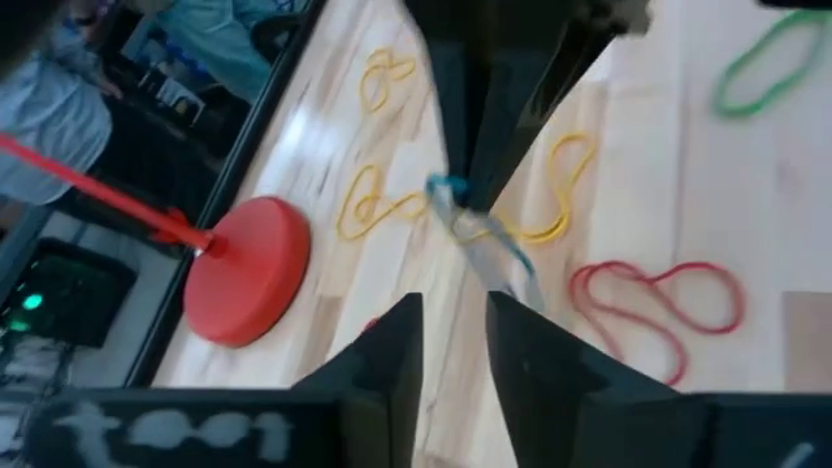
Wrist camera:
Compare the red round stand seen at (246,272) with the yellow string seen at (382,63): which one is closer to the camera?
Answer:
The red round stand is in front.
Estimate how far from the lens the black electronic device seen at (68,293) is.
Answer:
It's about 90.6 in away.
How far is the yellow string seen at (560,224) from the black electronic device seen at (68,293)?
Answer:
About 113.8 in.
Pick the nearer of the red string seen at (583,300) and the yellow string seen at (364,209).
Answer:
The red string is in front.
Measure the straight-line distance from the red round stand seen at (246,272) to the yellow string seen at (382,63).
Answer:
Best guess: 10.3 in.
